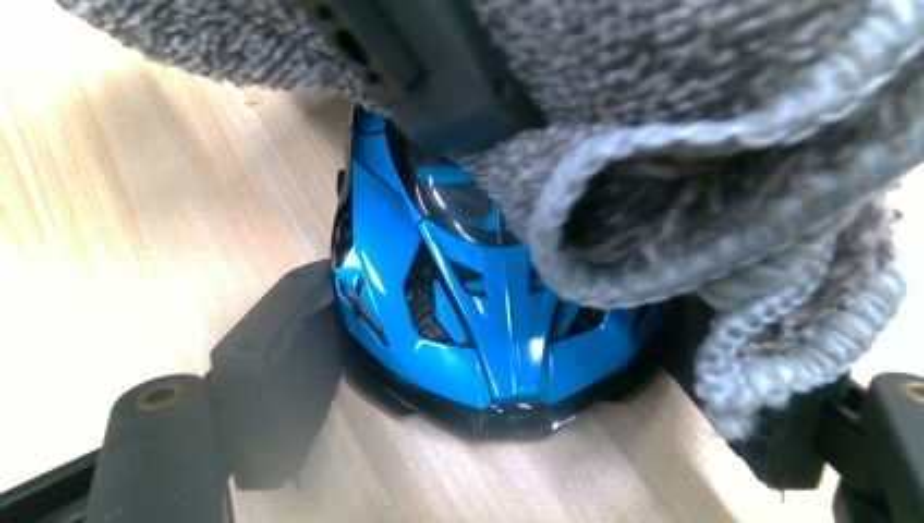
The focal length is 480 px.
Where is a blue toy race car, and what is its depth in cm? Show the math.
Pixel: (480, 354)
Opposite edges: (334, 226), (590, 400)
Size in the image = sqrt((590 - 334)^2 + (400 - 226)^2) = 310 px
Actual size ≈ 5.1 cm
Distance from the camera = focal length * actual size / size in the image = 480 * 5.1 / 310 = 7.9 cm
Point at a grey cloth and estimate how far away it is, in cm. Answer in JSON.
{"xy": [711, 166], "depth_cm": 4.9}
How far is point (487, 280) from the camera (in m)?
0.074
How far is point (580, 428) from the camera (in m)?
0.097
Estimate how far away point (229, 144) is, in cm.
13.7
